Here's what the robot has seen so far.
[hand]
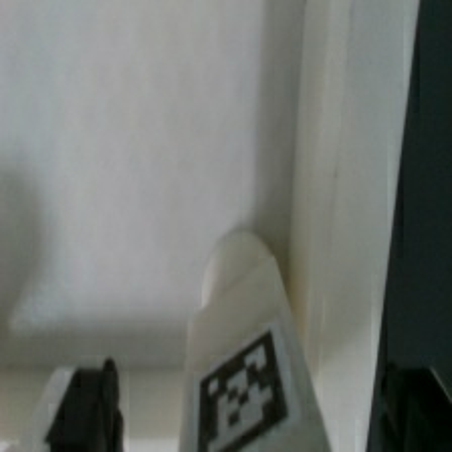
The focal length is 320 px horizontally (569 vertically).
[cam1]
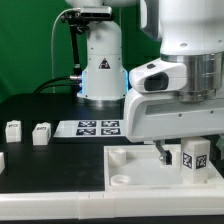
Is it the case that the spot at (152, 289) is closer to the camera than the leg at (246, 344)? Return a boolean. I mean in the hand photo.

False

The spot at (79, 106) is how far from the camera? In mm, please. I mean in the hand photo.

The scene depth at the spot at (79, 106) is 114 mm.

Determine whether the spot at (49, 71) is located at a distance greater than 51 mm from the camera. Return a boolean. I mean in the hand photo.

True

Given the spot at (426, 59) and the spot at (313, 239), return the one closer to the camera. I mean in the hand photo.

Between the spot at (313, 239) and the spot at (426, 59), the nearer to the camera turns out to be the spot at (313, 239).

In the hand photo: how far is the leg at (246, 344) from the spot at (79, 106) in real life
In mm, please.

The segment joining the spot at (79, 106) and the leg at (246, 344) has a length of 78 mm.

